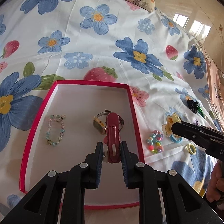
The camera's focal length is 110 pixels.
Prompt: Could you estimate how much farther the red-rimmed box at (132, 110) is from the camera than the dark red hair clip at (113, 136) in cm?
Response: 12.0 cm

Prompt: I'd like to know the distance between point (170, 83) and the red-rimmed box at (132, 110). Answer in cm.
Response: 32.4 cm

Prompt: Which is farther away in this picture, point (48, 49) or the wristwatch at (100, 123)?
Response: point (48, 49)

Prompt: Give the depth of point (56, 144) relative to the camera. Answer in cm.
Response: 17.9 cm

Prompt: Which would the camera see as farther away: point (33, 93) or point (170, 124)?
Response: point (33, 93)

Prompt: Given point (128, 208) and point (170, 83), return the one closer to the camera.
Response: point (128, 208)

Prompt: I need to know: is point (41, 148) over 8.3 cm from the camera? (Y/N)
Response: Y

